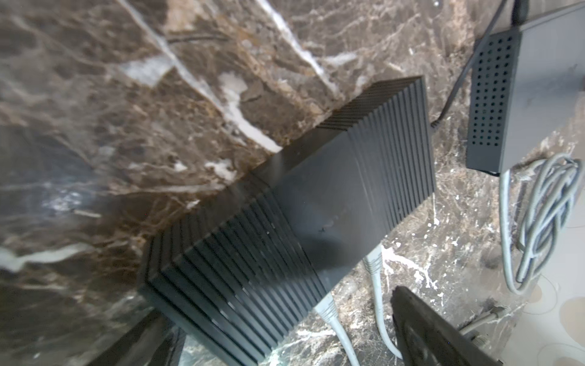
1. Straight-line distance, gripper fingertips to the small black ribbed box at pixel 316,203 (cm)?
approximately 4.5 cm
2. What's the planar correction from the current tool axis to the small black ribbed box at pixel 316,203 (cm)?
right 1.2 cm / up 4.2 cm
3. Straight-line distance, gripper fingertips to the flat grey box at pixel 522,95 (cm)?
approximately 21.8 cm
